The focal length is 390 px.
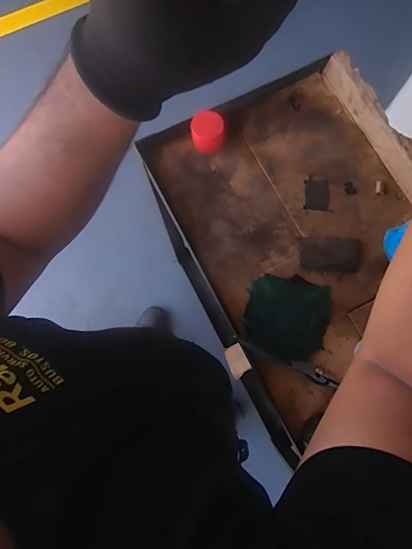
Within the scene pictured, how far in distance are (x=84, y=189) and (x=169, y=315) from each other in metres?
1.28

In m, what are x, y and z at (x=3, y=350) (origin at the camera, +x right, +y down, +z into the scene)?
(-0.142, 0.054, 0.270)

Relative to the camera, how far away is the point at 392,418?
26.4cm

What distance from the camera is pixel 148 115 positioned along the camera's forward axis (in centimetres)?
23.5

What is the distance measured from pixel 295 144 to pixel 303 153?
2.5cm

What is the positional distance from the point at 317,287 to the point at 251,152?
0.31 m

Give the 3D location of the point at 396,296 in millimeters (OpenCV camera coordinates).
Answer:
(146, 17, 295)

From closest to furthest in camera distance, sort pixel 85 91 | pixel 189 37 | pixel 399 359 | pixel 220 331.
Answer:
pixel 189 37 → pixel 85 91 → pixel 399 359 → pixel 220 331

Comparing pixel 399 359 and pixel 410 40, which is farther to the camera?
pixel 410 40

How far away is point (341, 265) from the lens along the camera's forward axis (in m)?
0.74

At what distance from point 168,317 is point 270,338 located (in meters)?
0.93

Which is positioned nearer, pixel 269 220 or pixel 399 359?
pixel 399 359

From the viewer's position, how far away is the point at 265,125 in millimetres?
806

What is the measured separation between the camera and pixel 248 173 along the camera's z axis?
78.7 centimetres

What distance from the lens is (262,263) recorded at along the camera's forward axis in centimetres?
73.7

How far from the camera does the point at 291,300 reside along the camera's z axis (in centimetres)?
70.9

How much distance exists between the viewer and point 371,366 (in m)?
0.30

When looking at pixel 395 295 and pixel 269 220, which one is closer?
pixel 395 295

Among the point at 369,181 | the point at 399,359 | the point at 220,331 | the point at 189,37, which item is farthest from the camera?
the point at 220,331

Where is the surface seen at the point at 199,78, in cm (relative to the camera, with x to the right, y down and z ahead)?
(-0.4, -10.4, 20.4)

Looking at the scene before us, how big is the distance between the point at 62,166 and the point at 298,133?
64.0 centimetres

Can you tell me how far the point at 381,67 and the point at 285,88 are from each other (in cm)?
21.1

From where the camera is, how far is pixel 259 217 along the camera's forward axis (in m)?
0.76
